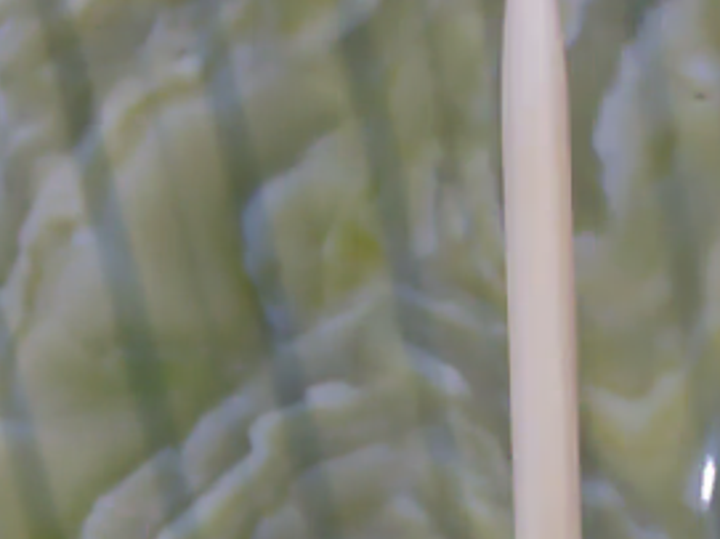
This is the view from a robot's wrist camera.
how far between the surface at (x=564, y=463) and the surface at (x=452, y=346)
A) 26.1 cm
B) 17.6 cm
B
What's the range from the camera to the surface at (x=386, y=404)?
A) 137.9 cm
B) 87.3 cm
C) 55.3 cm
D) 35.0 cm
D
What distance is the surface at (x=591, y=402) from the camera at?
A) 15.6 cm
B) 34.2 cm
B
